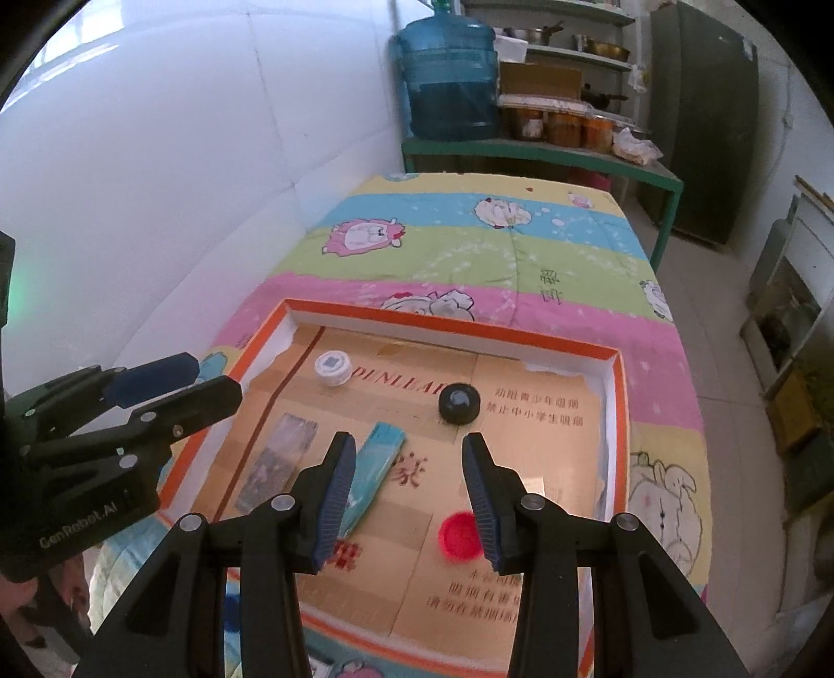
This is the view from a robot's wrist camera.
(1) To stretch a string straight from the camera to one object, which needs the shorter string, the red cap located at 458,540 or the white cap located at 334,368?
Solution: the red cap
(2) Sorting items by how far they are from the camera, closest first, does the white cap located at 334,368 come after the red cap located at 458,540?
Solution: yes
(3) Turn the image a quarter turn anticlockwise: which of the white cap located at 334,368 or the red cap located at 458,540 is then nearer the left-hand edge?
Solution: the white cap
